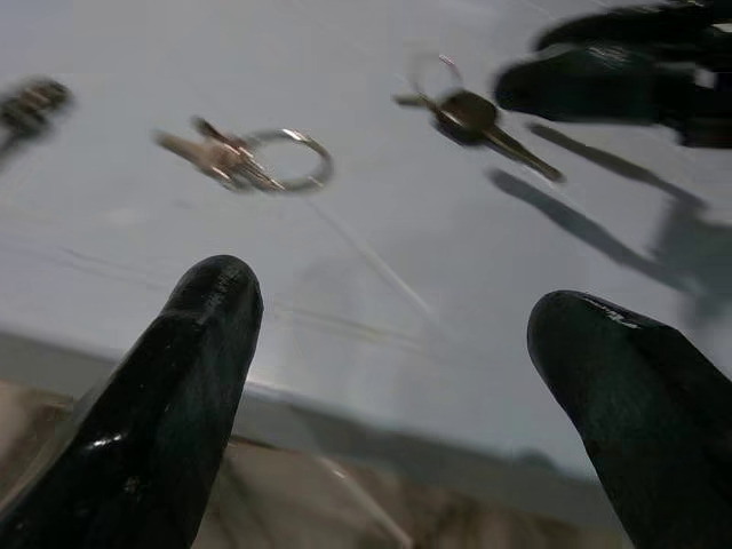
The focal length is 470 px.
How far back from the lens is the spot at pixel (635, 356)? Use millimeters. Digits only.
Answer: 72
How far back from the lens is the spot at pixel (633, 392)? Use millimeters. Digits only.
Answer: 72
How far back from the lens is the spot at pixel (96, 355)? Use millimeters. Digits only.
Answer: 149
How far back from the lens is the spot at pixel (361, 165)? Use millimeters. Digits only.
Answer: 226
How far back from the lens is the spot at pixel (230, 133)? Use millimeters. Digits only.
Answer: 228
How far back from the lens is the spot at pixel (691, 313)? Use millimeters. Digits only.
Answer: 190
